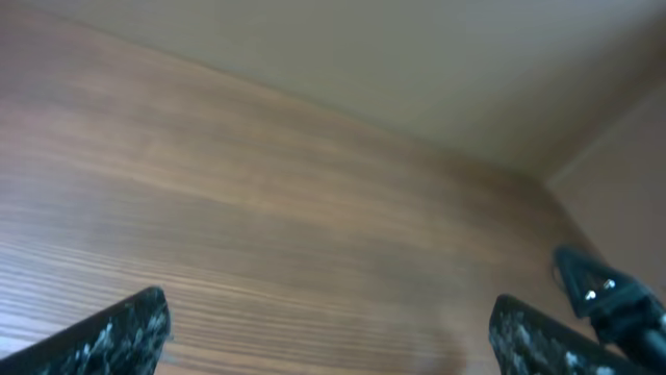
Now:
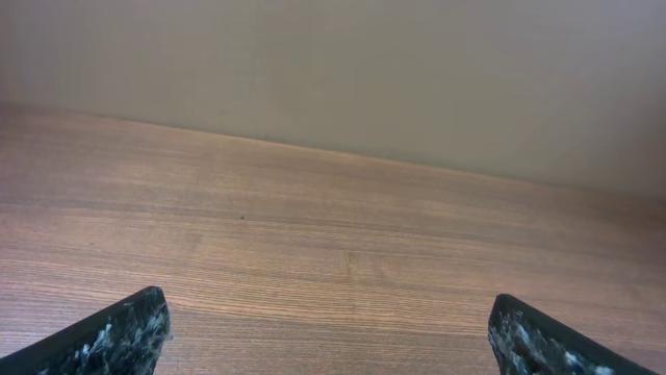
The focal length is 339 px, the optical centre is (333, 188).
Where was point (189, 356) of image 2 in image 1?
[144, 207]
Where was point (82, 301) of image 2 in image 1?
[74, 169]
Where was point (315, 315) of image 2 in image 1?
[223, 198]
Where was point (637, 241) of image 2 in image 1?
[459, 188]
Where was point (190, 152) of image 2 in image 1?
[144, 70]
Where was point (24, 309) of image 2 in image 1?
[38, 168]
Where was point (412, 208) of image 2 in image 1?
[310, 142]
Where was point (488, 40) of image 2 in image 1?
[393, 23]
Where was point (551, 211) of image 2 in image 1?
[412, 160]
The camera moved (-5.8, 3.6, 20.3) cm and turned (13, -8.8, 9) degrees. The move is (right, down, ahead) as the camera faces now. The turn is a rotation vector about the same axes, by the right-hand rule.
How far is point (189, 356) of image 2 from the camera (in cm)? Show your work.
Match in image 1: (144, 207)
Lens distortion: small
Without the rotation = (144, 207) rotated by (-13, 8.8, -9) degrees = (211, 307)
Shift in y = 307 - 356 = -49 px
Pixels from centre = 307 - 188 = 119 px
Depth = (focal length * move down - pixels from centre * move ahead) / shift = (339 * 3.6 - 119 * 20.3) / (-49) = (1220.4 - 2415.7) / (-49) = -1195.3 / (-49) = 24.4 cm
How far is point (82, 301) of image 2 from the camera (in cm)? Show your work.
Match in image 1: (74, 169)
Lens distortion: small
Without the rotation = (74, 169) rotated by (-13, 8.8, -9) degrees = (149, 279)
Shift in x = 149 - 82 = 67 px
Pixels from centre = 149 - 333 = -184 px
Depth = (focal length * move right - pixels from centre * move ahead) / shift = (339 * (-5.8) - (-184) * 20.3) / 67 = (-1966.2 - (-3735.2)) / 67 = 1769 / 67 = 26.4 cm
